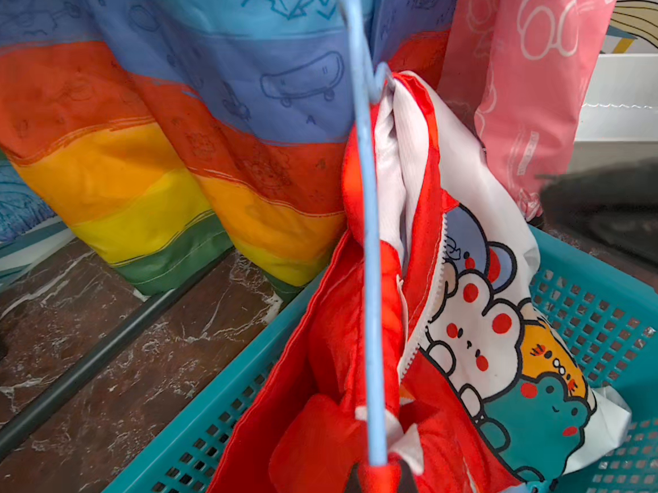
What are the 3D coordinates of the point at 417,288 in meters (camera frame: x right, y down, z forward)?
(0.052, 0.023, 0.216)

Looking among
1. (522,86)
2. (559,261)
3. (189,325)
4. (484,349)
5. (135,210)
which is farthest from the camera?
(189,325)

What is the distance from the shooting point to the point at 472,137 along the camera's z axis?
262 millimetres

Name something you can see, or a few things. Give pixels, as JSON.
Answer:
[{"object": "pale blue wire hanger", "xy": [366, 216]}]

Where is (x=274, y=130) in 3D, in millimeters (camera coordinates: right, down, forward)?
(-29, -63, 232)

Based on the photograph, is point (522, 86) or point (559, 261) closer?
point (522, 86)

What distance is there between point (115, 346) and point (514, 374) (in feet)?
1.229

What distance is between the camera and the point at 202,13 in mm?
194

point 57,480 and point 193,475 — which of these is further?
point 57,480

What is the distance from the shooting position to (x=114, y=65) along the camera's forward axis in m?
0.299

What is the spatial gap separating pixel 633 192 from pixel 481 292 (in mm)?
187

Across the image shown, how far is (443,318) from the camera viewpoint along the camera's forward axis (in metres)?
0.270

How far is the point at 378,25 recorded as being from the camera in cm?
18.5

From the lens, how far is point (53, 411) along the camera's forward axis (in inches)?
15.31

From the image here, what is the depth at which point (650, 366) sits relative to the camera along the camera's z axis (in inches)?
9.59

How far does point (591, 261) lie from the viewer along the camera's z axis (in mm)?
255

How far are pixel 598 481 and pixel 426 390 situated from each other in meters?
0.137

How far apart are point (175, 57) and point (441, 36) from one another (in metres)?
0.166
